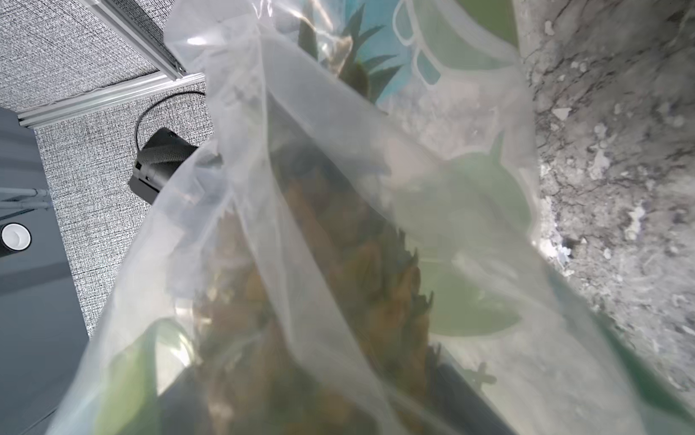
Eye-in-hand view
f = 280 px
**Question:** I want to know how far the spot at pixel x=53, y=123 is from the camera. Answer in cm.
**Answer:** 74.3 centimeters

**Question:** In terms of distance to the camera, which is greater: the spot at pixel x=573, y=3 or the spot at pixel x=108, y=236?
**Answer:** the spot at pixel x=108, y=236

**Question:** Which has more distance from the camera: the spot at pixel x=65, y=37 or the spot at pixel x=53, y=430?
**Answer:** the spot at pixel x=65, y=37

**Question:** For the spot at pixel x=190, y=358 and the spot at pixel x=574, y=26, whose distance to the camera is larger?
**Answer:** the spot at pixel x=574, y=26

**Question:** What's the straight distance from the spot at pixel x=190, y=358 over to the spot at pixel x=65, y=37? Answer in cm.
**Answer:** 81.6 centimeters

